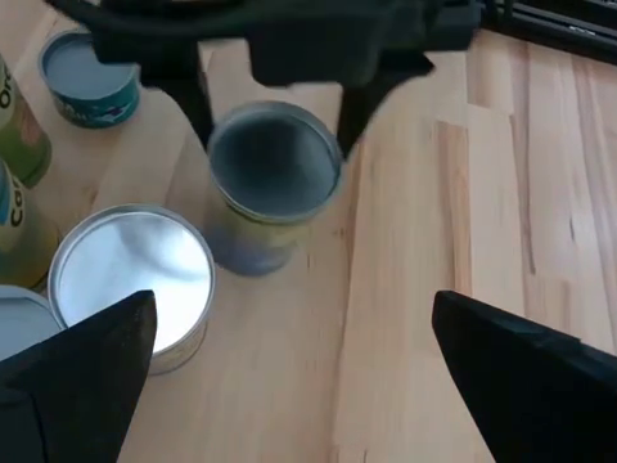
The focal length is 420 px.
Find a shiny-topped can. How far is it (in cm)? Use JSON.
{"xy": [134, 250], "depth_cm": 18.1}
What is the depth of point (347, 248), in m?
0.302
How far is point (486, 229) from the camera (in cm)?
32.7
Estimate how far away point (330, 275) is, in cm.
29.3
